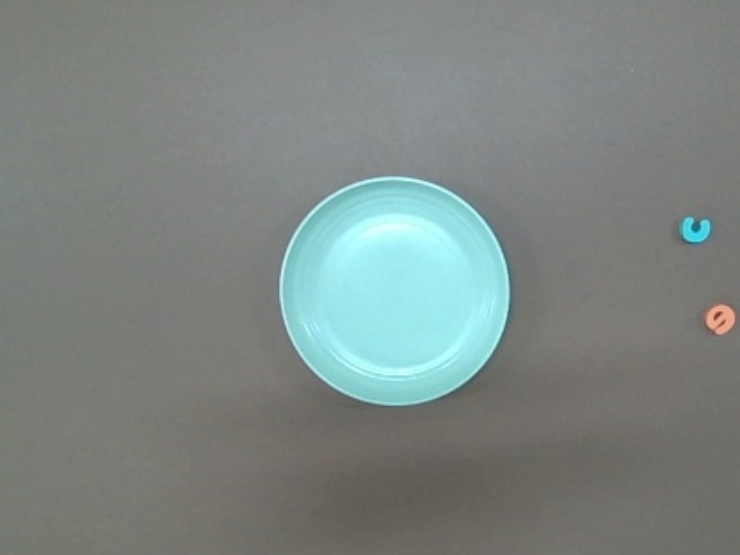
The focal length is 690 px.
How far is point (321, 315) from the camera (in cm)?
60.9
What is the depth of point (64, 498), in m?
0.646
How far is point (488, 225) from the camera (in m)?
0.609
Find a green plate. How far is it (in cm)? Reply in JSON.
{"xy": [395, 290], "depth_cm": 60.9}
